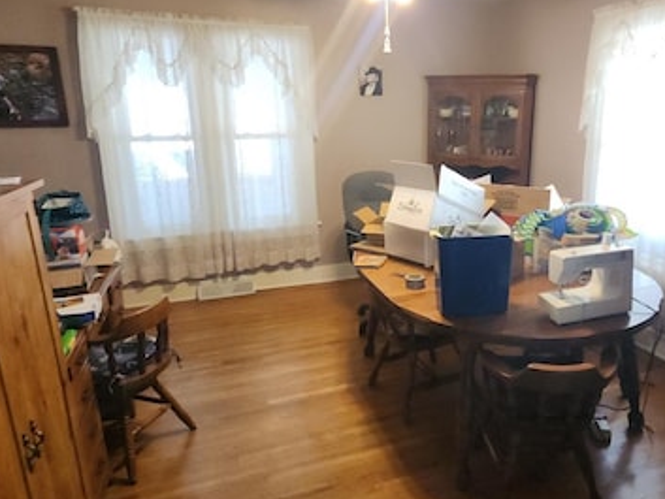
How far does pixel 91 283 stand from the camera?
2.35 metres

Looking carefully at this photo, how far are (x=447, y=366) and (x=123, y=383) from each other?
173cm

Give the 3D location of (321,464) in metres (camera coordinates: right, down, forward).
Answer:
(-0.03, 0.94, 2.23)

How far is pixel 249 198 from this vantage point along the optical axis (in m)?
4.21

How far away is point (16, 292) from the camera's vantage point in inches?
57.9

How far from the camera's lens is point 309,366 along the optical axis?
3.08 meters

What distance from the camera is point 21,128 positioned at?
3.79 metres

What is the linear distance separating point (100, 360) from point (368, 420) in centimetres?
125

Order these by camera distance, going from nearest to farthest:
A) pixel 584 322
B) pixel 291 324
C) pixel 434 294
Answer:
pixel 584 322 → pixel 434 294 → pixel 291 324

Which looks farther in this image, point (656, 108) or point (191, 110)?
point (191, 110)

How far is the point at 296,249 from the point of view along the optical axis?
438 cm

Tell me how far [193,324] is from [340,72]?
7.58ft

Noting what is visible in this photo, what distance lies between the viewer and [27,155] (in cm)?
384

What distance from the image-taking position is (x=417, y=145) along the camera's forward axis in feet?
14.8

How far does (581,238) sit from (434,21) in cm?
299

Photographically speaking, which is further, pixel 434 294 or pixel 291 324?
pixel 291 324

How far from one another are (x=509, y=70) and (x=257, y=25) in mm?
2103

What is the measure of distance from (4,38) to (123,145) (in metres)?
0.91

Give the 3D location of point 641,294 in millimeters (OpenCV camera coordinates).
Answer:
(1305, 191, 1905)

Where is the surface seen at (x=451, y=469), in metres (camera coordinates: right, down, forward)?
(0.53, 0.95, 2.09)

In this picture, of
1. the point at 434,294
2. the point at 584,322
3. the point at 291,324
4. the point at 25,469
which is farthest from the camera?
the point at 291,324

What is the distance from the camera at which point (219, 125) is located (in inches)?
157

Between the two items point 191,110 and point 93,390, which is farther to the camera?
point 191,110
